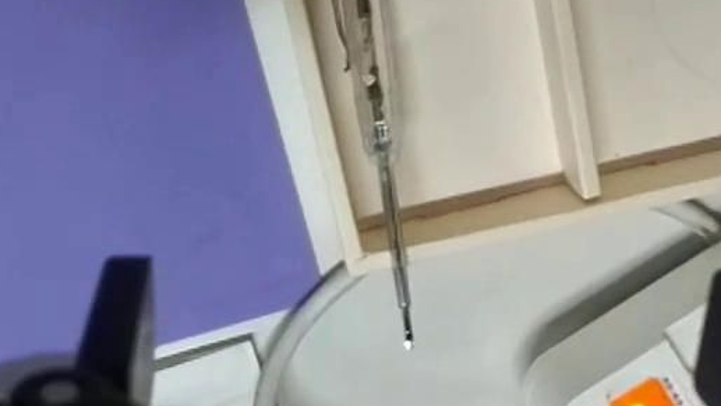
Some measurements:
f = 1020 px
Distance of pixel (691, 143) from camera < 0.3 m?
no
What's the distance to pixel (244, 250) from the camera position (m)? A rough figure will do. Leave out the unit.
0.39
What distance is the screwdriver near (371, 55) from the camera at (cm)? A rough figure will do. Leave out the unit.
36
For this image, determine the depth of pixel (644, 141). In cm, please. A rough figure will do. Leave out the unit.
39
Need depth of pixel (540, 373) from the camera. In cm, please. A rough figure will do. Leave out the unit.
40
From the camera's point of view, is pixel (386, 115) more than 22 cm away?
yes
